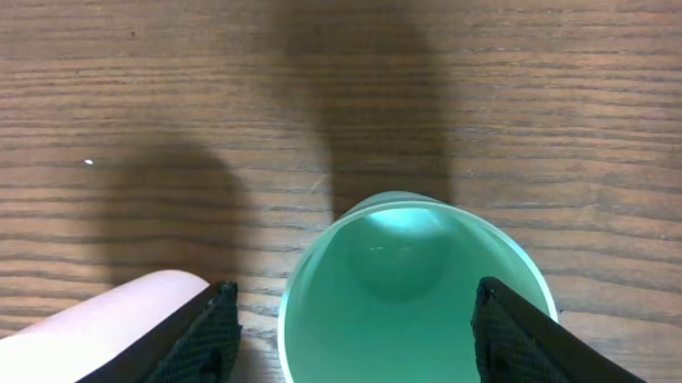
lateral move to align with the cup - 18 mm to the right
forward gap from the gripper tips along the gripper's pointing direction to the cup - 77 mm
